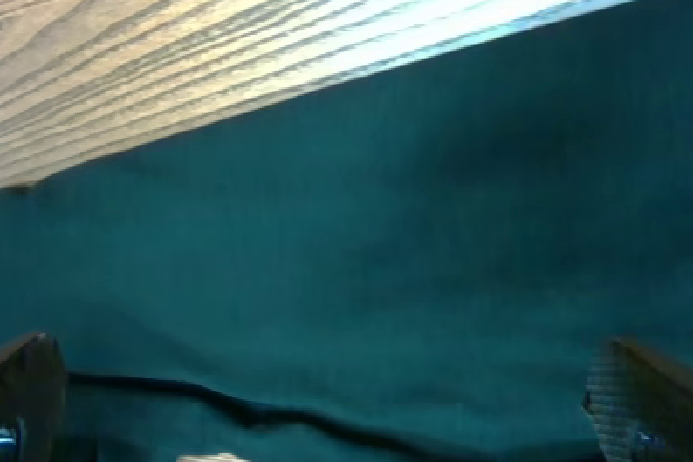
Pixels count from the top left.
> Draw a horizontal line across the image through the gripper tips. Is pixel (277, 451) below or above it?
Below.
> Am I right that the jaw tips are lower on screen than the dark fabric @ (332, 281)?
Yes.
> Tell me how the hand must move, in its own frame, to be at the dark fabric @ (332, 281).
0.3 cm right, then 9.8 cm down, then 15.3 cm forward.
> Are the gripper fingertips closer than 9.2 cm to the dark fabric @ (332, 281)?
No.
